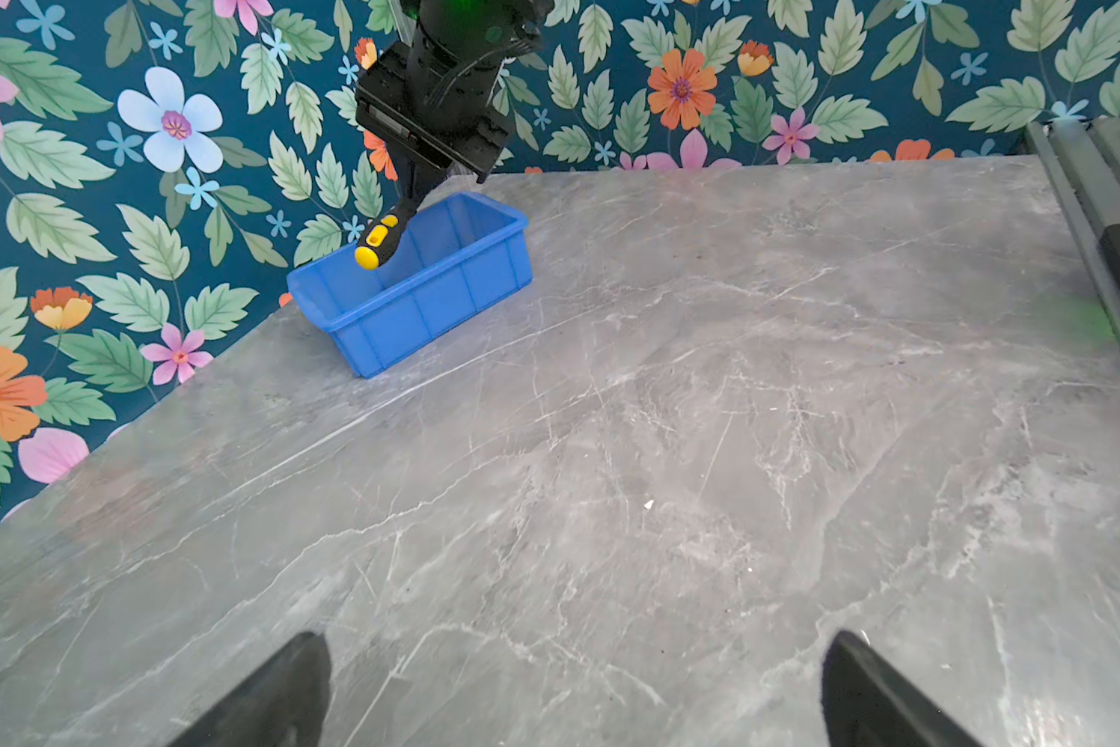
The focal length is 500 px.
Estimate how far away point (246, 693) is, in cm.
7.4
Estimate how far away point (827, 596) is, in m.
0.229
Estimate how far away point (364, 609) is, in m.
0.272
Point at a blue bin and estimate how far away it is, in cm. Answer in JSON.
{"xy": [459, 264], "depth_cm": 43.9}
